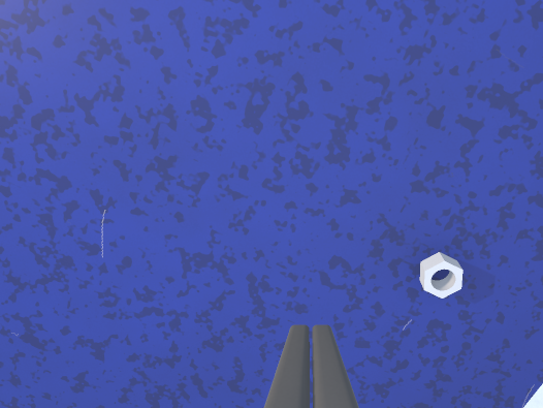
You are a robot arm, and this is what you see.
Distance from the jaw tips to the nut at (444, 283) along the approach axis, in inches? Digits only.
2.5
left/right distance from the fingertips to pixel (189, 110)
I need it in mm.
left 48
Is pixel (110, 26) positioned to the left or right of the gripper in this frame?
left
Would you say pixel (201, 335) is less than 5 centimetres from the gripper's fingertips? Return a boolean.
false
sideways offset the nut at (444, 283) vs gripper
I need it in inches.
right 2.3
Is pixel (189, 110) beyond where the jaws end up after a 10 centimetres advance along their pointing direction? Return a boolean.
false
